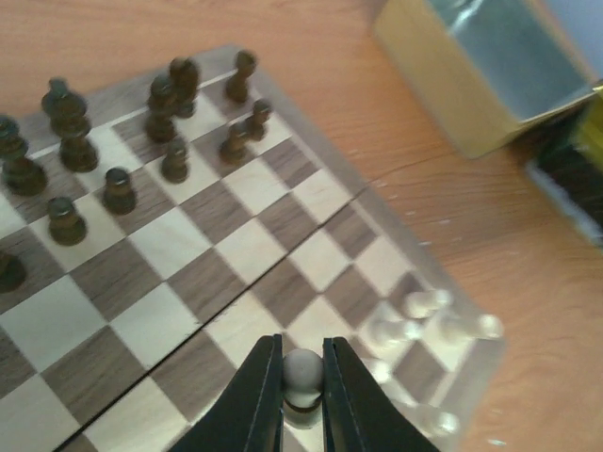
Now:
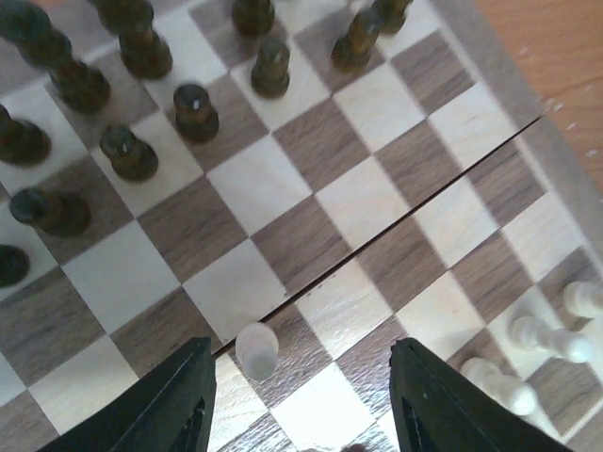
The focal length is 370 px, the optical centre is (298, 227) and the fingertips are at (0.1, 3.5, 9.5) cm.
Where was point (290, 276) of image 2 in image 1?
[199, 308]
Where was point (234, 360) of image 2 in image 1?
[156, 382]
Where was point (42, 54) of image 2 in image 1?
[6, 149]
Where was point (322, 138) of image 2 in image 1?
[216, 208]
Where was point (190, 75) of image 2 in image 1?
[114, 166]
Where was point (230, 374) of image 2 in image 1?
[153, 395]
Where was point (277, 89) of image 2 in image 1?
[180, 175]
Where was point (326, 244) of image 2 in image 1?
[226, 282]
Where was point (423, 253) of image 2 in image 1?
[300, 283]
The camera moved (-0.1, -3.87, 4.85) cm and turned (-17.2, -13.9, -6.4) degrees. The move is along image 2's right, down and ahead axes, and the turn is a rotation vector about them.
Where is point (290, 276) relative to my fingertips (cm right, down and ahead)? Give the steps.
In image 1: (199, 308)
Lens distortion: small
Without the rotation = (199, 308) rotated by (17.2, 13.9, 6.4) degrees = (290, 188)
Parallax in y = 188 - 276 = -88 px
Pixels from centre = 188 - 227 = -39 px
Depth = (focal length * move down - pixels from centre * move ahead) / parallax = (370 * (-3.87) - (-39) * 4.85) / (-88) = (-1431.9 - (-189.15)) / (-88) = -1242.75 / (-88) = 14.1 cm
Right of the camera = (x - centre x) * depth / focal length = (290 - 298) * 14.1 / 370 = -0.3 cm
Down from the camera = (y - centre y) * depth / focal length = (276 - 227) * 14.1 / 370 = 1.9 cm
From the fingertips = (right, down, depth) - fingertips = (-0.3, 1.9, 14.1) - (0.1, 3.5, 9.5) = (-0.4, -1.6, 4.6) cm
Is that point where the fingertips would close? no
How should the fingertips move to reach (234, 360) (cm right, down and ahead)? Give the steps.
In image 1: (156, 382)
Lens distortion: small
Without the rotation = (156, 382) rotated by (17.2, 13.9, 6.4) degrees = (250, 248)
Parallax in y = 248 - 360 = -112 px
Pixels from centre = 248 - 227 = 21 px
Depth = (focal length * move down - pixels from centre * move ahead) / parallax = (370 * (-3.87) - 21 * 4.85) / (-112) = (-1431.9 - 101.85) / (-112) = -1533.75 / (-112) = 13.7 cm
Right of the camera = (x - centre x) * depth / focal length = (234 - 298) * 13.7 / 370 = -2.4 cm
Down from the camera = (y - centre y) * depth / focal length = (360 - 227) * 13.7 / 370 = 4.9 cm
From the fingertips = (right, down, depth) - fingertips = (-2.4, 4.9, 13.7) - (0.1, 3.5, 9.5) = (-2.5, 1.4, 4.2) cm
Is that point where the fingertips would close? no
